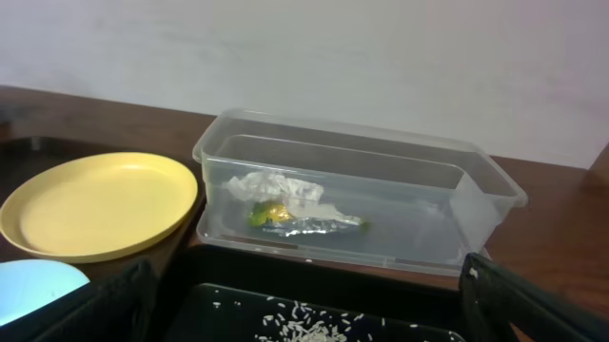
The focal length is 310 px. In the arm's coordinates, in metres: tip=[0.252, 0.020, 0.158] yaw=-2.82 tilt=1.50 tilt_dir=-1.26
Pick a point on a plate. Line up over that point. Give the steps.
Plate: pixel (100, 207)
Spot straight below the gripper: below the image
Error right in the image ≈ -0.215 m
Error up in the image ≈ 0.213 m
Image right, in the arm's axes = (cos(yaw), sin(yaw)) = (cos(-2.82), sin(-2.82)) = (-0.949, -0.316)
Image up, in the arm's axes = (-sin(yaw), cos(yaw)) = (0.316, -0.949)
Move = error right * image right + error up * image up = -0.215 * (-0.949, -0.316) + 0.213 * (0.316, -0.949) = (0.271, -0.134) m
Goal = tip + move = (0.252, 0.020) + (0.271, -0.134) = (0.523, -0.114) m
Length of the move = sqrt(0.271^2 + (-0.134)^2) = 0.302 m
Lined up before the move (within 0.02 m)? 0.302 >= 0.02, so no
